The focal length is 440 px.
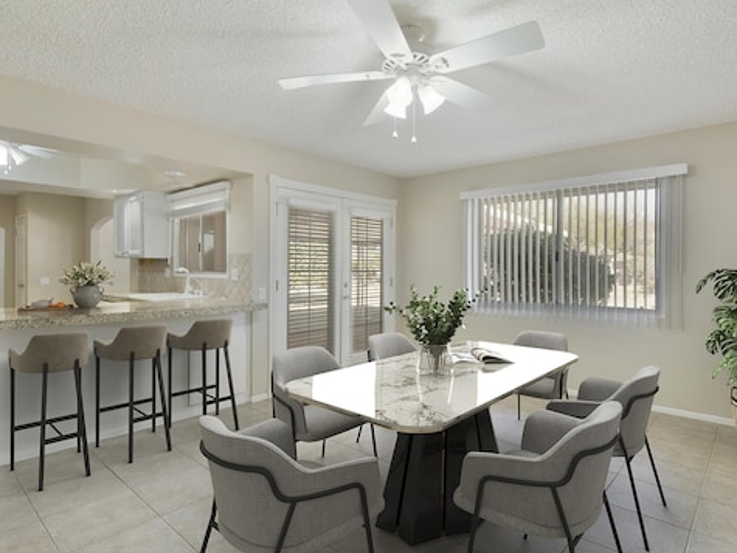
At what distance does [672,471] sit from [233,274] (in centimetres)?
407

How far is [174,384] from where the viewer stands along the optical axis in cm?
389

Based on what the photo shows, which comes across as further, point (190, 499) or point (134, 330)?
point (134, 330)

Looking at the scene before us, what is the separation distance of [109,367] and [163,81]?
2172 millimetres

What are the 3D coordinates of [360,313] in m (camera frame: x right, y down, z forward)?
(-0.09, 0.46, 5.49)

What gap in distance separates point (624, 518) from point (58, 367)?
3.49 m

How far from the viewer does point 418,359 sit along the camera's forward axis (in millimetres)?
2859

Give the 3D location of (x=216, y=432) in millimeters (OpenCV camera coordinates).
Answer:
(-480, 494, 1397)

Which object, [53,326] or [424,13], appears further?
[53,326]

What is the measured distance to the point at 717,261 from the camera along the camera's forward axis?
364 centimetres

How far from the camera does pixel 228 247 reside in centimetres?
466

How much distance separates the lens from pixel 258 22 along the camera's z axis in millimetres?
2251

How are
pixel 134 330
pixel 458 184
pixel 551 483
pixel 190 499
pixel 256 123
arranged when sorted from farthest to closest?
pixel 458 184 → pixel 256 123 → pixel 134 330 → pixel 190 499 → pixel 551 483

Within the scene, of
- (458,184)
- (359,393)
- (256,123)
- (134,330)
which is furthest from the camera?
(458,184)

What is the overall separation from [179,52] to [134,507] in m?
2.59

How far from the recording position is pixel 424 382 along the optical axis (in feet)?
7.45

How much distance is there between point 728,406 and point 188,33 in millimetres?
4823

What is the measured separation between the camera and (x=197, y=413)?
13.2 ft

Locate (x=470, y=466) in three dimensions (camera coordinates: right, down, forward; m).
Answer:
(0.39, 0.72, 1.62)

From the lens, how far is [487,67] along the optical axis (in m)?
2.71

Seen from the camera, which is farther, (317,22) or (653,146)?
(653,146)

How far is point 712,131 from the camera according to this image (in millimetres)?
3656

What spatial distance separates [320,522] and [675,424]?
11.7 ft
